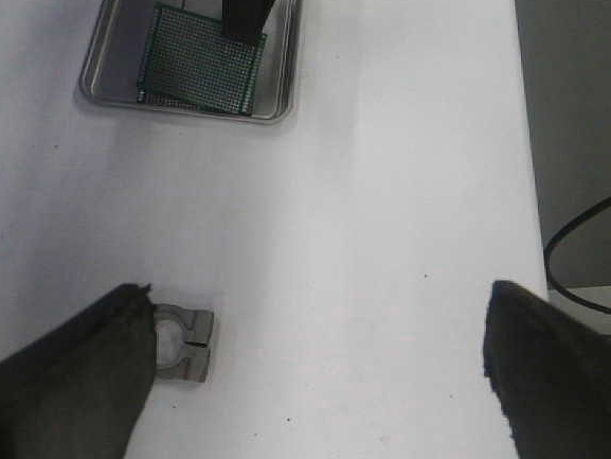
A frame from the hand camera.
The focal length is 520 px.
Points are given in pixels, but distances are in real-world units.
I'd like to know the distance between the spot at (209,281) and the spot at (213,1). A rough figure will do.
approximately 215 millimetres
Of the spot at (209,281) and the spot at (47,356), which lies nearer to the camera?
the spot at (47,356)
Estimate the distance between the camera and the spot at (175,121). A rough figure will do.
approximately 355 millimetres
Can you see whether the spot at (176,413) or the spot at (41,346) is farther from the camera?
the spot at (176,413)
Tell me how far it is between the spot at (41,346) and the spot at (176,413). A rough figure will do.
approximately 233 millimetres
Give me the depth of the spot at (213,1). A rough figure will do.
approximately 388 millimetres
What depth does the camera see the spot at (341,251) at? A rough figure will do.
approximately 336 millimetres
